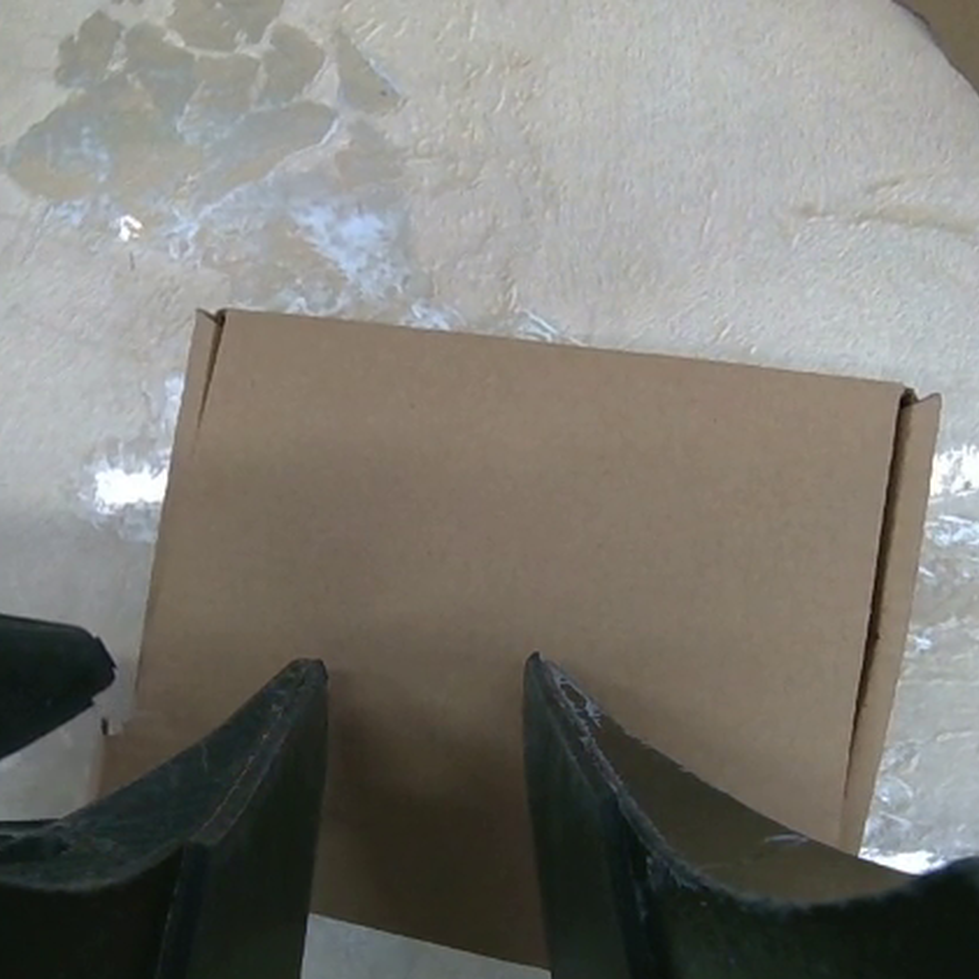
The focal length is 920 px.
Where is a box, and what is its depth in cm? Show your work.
Location: (415, 510)
Edges: (152, 593), (891, 699)
Span in pixels = sqrt((891 - 152)**2 + (699 - 593)**2) = 747 px
True span ~ 12.9 cm
Distance from the camera = focal length * true span / span in pixels = 920 * 12.9 / 747 = 15.9 cm
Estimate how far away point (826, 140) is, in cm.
18.1
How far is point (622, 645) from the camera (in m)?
0.152
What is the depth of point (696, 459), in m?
0.154
